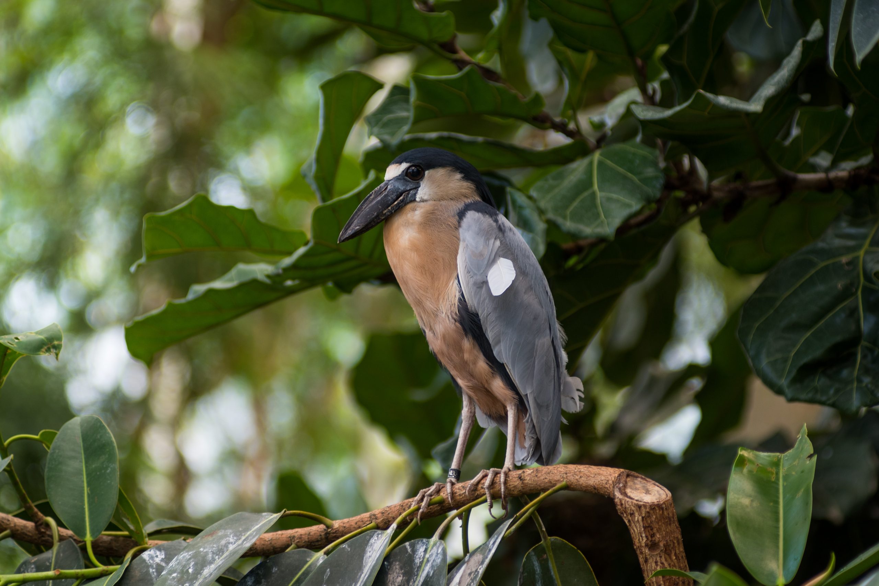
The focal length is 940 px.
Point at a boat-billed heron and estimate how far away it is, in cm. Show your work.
Pixel: (476, 304)
Edges: (410, 151), (544, 462)
Apparent size = sqrt((544 - 410)**2 + (462 - 151)**2) = 339 px
Real size ~ 31.3 cm
Distance = focal length * real size / apparent size = 940 * 31.3 / 339 = 86.8 cm
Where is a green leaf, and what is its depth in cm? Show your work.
Pixel: (267, 279)
Edges: (130, 345), (380, 232)
Apparent size = sqrt((380 - 130)**2 + (345 - 232)**2) = 274 px
Real size ~ 29.9 cm
Distance = focal length * real size / apparent size = 940 * 29.9 / 274 = 102.6 cm
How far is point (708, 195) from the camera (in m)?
1.00
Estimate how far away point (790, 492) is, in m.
0.64
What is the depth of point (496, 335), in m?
0.85
